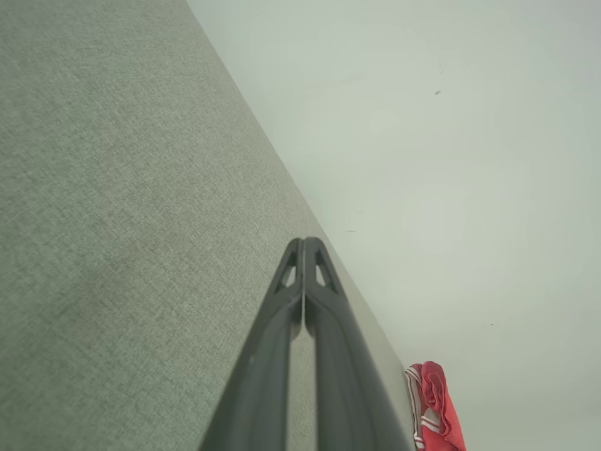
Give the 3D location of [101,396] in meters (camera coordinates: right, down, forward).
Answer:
(-0.086, 0.073, 0.123)

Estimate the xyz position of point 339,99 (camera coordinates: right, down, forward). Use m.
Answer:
(0.070, -0.224, 0.547)

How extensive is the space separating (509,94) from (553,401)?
930 millimetres

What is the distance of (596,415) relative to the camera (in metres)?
0.877

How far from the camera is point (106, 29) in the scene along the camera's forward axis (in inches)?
8.15

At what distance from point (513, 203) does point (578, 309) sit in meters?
0.366

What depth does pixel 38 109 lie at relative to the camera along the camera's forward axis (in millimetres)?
143

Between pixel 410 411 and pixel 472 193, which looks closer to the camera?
pixel 410 411

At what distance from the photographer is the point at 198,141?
24.8 centimetres

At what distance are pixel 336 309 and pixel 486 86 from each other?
594 mm

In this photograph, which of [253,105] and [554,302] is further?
[554,302]

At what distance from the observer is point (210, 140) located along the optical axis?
0.873 ft

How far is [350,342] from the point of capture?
0.064 meters

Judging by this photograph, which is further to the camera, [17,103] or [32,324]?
[17,103]

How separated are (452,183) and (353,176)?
0.196 meters

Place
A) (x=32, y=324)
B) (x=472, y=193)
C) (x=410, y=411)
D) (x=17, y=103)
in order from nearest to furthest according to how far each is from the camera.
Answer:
(x=32, y=324), (x=17, y=103), (x=410, y=411), (x=472, y=193)

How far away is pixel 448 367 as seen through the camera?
832mm

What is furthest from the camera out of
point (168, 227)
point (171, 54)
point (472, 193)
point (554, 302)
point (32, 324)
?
point (554, 302)

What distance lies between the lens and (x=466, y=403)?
35.34 inches

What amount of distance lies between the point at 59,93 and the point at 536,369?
112.4 centimetres

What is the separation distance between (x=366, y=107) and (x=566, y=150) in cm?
37.8

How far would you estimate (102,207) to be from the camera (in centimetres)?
15.3

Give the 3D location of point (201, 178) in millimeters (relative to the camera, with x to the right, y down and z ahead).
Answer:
(-75, -36, 232)
